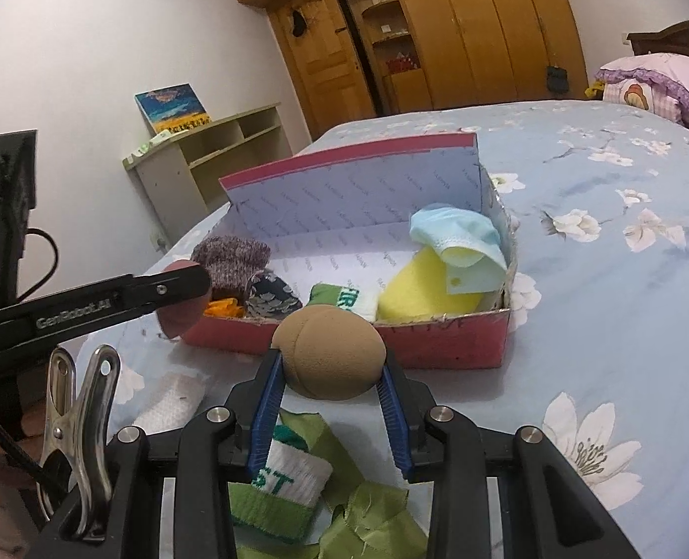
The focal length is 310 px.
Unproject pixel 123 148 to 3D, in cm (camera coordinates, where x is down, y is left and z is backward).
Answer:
(-69.3, 115.6, -119.5)

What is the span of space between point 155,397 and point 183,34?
249.4 cm

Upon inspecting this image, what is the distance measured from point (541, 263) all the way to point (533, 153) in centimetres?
35.5

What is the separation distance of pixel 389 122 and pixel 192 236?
33.00 inches

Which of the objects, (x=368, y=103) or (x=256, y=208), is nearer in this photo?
(x=256, y=208)

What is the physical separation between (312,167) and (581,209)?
0.946 feet

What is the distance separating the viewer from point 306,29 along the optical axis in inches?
96.83

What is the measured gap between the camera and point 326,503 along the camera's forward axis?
130 millimetres

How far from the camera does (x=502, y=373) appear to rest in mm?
158

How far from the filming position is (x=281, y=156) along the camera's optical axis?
7.030ft

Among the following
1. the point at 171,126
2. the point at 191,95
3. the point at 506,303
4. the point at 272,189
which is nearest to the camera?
the point at 506,303

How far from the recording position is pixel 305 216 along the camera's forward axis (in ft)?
1.095

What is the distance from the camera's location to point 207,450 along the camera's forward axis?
2.38 inches

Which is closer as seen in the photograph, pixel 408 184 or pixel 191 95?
pixel 408 184

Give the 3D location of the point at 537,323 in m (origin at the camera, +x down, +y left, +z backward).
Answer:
(0.029, -0.127, -0.172)

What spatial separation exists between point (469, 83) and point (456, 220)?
2807 mm

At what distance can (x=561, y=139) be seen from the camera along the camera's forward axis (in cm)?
47.4

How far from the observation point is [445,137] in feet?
0.744

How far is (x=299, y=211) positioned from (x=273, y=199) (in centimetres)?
3.3

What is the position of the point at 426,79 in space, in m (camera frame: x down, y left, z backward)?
(-1.809, -0.764, -2.282)

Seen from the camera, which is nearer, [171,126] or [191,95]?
[171,126]

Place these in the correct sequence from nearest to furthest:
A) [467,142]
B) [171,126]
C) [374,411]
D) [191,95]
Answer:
[374,411] → [467,142] → [171,126] → [191,95]

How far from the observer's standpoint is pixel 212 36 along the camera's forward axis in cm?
174.2
